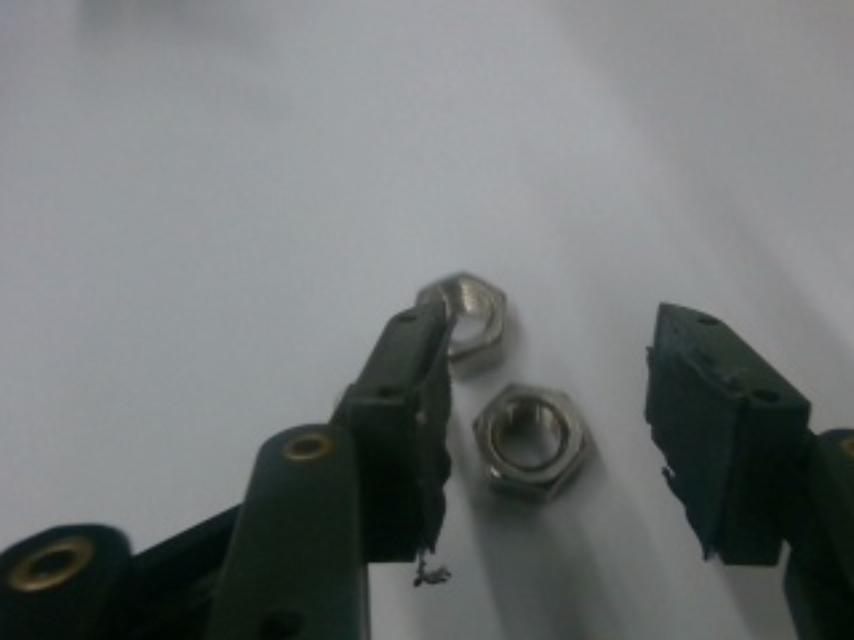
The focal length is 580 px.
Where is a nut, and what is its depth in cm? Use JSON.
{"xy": [527, 406], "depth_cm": 12.8}
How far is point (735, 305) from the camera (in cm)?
14.1
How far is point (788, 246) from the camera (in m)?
0.148
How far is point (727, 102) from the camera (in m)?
0.176
